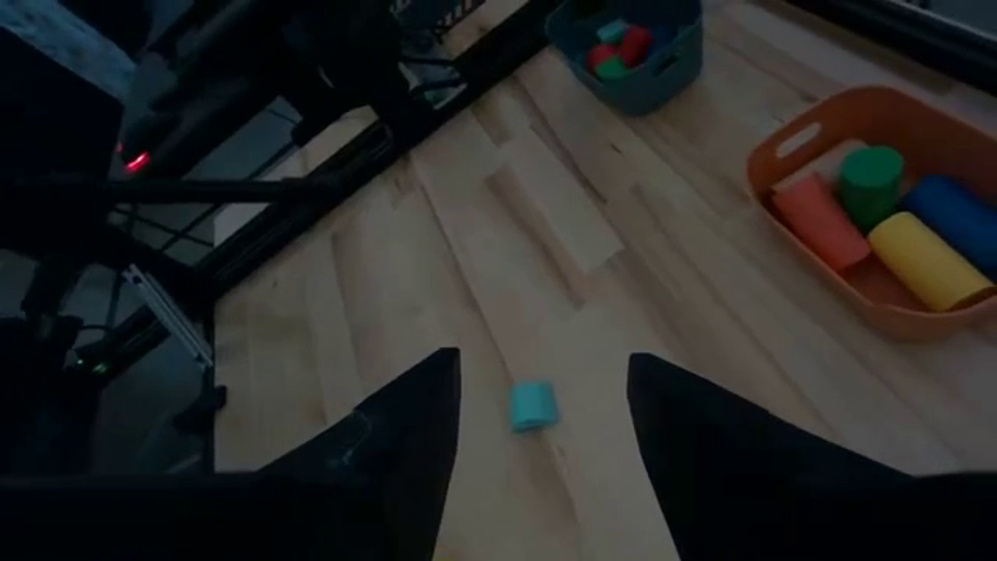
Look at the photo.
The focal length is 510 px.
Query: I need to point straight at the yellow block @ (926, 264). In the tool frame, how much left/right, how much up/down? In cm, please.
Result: 23 centimetres right, 3 centimetres down
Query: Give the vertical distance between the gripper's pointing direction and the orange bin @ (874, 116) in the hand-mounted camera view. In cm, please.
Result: 4 centimetres up
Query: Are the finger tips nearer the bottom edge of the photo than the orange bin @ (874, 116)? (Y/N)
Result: Y
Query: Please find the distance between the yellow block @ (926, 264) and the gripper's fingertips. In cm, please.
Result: 29 centimetres
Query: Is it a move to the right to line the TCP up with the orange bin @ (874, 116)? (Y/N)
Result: Y
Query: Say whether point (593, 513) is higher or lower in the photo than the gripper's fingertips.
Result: lower
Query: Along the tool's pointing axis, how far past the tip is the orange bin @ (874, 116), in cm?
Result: 25 centimetres
